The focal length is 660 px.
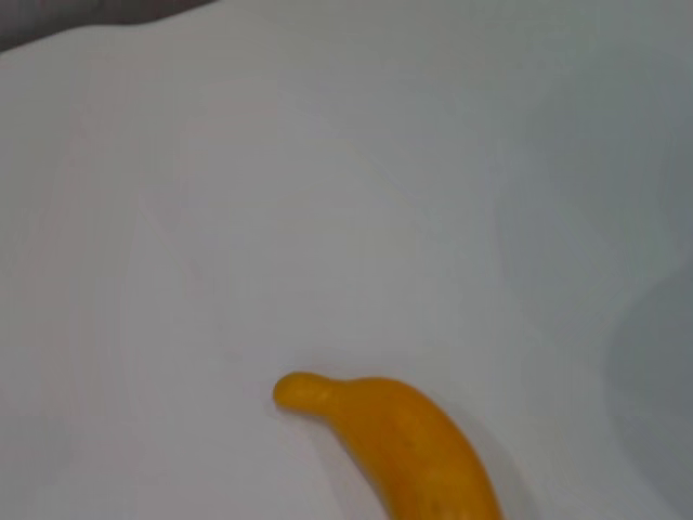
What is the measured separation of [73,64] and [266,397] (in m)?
0.287

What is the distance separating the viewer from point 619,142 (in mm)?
334

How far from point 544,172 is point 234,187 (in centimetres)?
15.9

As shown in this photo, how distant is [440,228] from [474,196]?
0.026 metres

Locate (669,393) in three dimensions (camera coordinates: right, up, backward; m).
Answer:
(0.127, -0.050, -0.256)

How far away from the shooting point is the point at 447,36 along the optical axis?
404 millimetres

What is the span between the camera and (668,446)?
0.802 ft

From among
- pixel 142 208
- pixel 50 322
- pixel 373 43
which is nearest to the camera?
pixel 50 322

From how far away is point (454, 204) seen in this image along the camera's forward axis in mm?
324

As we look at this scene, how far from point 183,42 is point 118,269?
184 millimetres

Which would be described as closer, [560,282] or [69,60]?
[560,282]

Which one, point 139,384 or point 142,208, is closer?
point 139,384

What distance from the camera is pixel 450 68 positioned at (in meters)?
0.386

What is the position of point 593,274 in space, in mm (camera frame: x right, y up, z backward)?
(111, -5, -291)

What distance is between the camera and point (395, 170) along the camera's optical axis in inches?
13.50

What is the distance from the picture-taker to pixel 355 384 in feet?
0.841

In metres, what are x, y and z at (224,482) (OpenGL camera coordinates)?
(-0.044, -0.085, -0.257)

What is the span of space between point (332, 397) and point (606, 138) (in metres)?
0.198

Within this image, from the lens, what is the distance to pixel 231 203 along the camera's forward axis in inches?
13.55

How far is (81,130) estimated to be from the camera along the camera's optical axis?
0.397 metres

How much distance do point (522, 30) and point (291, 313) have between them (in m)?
0.231

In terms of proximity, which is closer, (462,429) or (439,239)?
(462,429)

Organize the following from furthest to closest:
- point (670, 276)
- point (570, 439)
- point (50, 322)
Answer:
point (50, 322) → point (670, 276) → point (570, 439)
